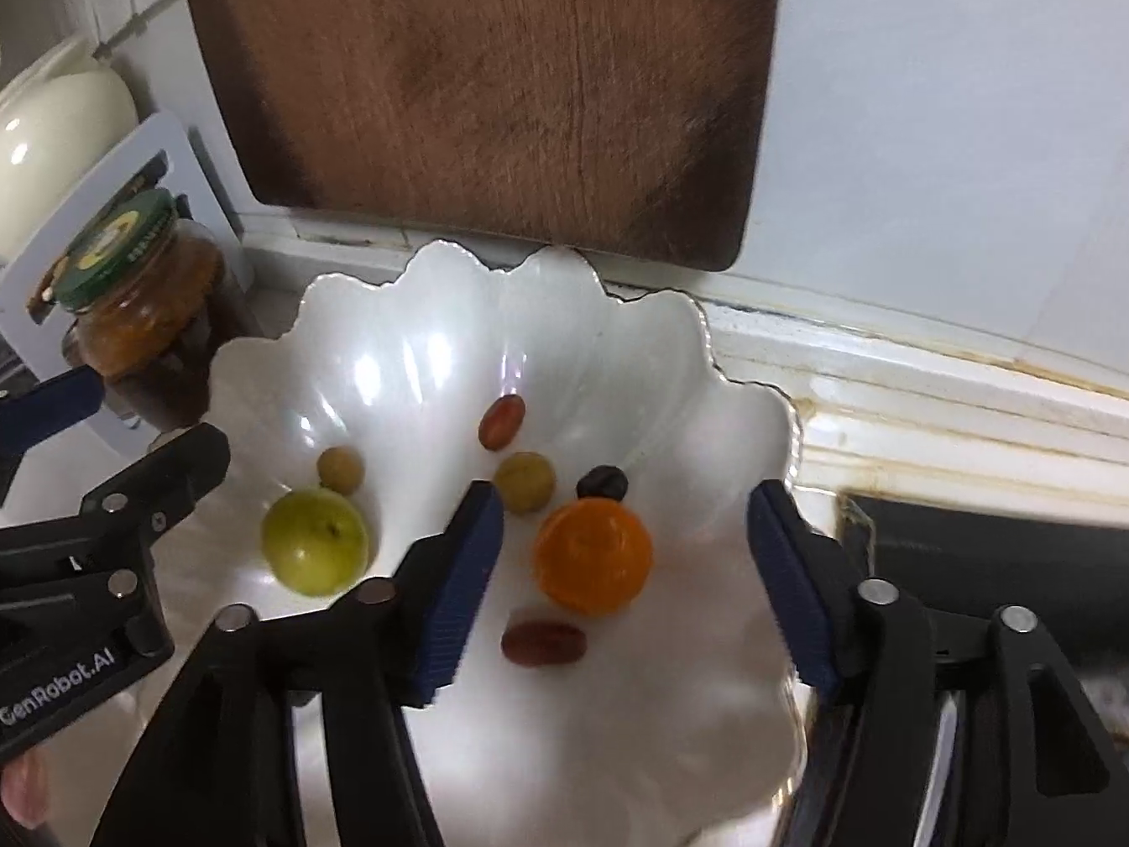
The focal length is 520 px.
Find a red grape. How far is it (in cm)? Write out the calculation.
Pixel: (501, 421)
Edge pixels: (485, 449), (518, 395)
Size in the image = √((518 − 485)² + (449 − 395)²) = 63 px
True size ≈ 3.0 cm
Distance = focal length × true size ÷ size in the image = 520 × 3.0 ÷ 63 = 24.8 cm
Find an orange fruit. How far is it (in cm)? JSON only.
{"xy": [592, 556], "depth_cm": 17.1}
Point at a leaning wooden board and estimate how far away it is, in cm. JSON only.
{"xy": [483, 8], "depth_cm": 13.2}
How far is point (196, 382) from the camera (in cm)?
18.8
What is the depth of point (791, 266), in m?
0.22
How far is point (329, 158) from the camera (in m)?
0.20
